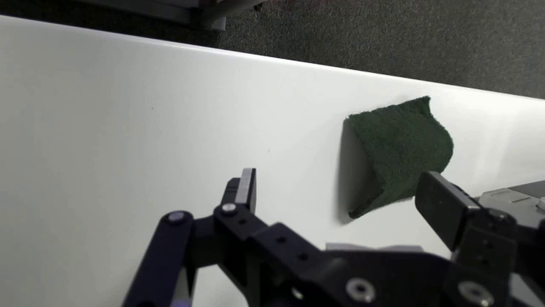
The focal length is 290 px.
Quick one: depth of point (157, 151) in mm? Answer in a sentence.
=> From the lens, point (157, 151) is about 221 mm away.
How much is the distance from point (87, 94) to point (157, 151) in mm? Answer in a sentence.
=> The distance of point (87, 94) from point (157, 151) is about 59 mm.
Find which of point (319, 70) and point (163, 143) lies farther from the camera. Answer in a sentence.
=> Of the two, point (319, 70) and point (163, 143), the farther is point (319, 70).
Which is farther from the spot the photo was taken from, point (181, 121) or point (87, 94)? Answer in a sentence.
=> Between point (181, 121) and point (87, 94), the object deeper in the scene is point (181, 121).
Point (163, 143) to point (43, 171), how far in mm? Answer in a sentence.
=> A straight line from point (163, 143) to point (43, 171) would be 77 mm long.
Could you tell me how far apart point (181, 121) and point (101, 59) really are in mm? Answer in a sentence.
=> Point (181, 121) and point (101, 59) are 65 mm apart.
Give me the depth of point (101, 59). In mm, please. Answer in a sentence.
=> Point (101, 59) is at a depth of 190 mm.
